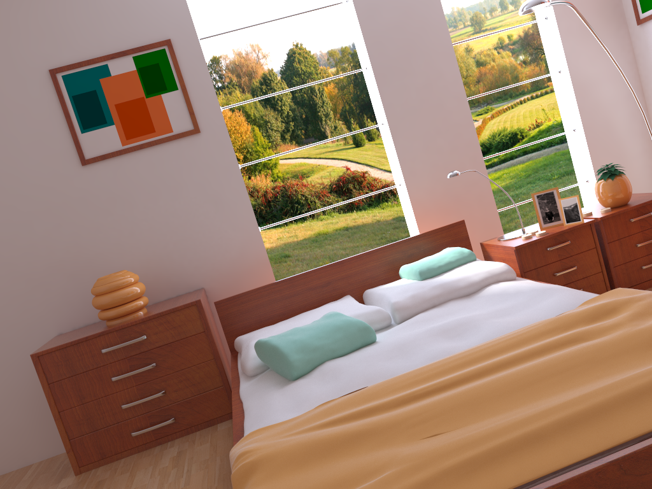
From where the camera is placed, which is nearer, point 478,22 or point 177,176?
point 177,176

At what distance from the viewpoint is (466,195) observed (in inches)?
133

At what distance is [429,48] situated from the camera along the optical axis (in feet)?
10.8

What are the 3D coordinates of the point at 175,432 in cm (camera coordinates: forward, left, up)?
(276, 74, -92)

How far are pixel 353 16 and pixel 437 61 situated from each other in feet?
1.80

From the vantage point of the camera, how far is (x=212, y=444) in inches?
101

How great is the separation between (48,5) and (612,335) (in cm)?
301

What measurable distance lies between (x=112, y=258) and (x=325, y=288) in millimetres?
1164

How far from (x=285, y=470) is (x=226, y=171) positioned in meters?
2.02

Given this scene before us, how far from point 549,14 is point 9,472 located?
13.3 feet

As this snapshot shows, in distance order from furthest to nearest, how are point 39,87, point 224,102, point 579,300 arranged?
point 224,102, point 39,87, point 579,300

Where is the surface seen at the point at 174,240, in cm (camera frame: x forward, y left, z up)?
(310, 83, 2)

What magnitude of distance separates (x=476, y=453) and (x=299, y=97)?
4456 mm

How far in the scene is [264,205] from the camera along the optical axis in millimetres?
5234

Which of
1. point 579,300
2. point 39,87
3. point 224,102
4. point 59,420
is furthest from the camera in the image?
point 224,102

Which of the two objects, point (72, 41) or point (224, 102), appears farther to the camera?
point (224, 102)

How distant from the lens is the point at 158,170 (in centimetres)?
307

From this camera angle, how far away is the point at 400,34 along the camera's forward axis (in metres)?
3.26

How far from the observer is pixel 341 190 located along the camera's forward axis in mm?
5365

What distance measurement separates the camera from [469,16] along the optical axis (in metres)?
5.20

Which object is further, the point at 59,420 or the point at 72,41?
the point at 72,41

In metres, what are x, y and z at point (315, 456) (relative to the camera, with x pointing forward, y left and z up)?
(1.43, 0.03, -0.54)

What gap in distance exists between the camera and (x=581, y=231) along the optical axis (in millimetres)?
2757
